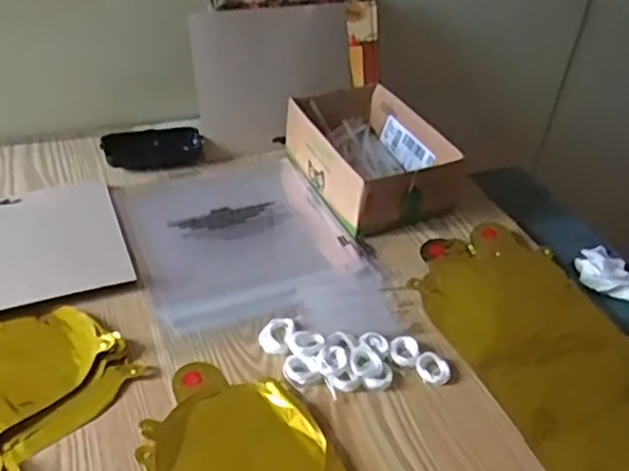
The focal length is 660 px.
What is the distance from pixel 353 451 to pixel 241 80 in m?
0.470

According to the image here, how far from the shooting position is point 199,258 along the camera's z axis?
25.54 inches

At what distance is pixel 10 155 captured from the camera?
0.764 metres

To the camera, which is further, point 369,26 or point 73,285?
point 369,26

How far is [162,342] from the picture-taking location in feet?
1.829

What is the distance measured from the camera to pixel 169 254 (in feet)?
2.116

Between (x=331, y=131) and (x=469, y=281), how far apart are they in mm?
260

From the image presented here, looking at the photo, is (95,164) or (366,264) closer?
(366,264)

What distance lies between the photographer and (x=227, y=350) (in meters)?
0.559

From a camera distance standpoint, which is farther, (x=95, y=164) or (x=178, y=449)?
(x=95, y=164)

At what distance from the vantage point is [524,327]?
59.1cm

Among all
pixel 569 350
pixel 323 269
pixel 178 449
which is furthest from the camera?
pixel 323 269

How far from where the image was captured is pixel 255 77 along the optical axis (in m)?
0.793

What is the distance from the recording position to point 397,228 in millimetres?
703

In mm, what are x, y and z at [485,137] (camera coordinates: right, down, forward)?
(296, -171, 1147)

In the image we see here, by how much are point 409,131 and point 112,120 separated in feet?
1.241

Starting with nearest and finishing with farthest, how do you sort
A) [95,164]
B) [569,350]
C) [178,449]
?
[178,449]
[569,350]
[95,164]

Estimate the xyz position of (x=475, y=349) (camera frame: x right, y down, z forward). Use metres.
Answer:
(0.139, 0.098, 0.571)

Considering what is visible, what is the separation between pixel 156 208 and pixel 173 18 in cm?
27.0

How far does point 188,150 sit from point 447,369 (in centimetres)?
41.0

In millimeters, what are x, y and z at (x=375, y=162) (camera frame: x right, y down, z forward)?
(70, -84, 765)

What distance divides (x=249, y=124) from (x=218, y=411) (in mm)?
402

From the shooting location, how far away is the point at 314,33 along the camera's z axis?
805 mm
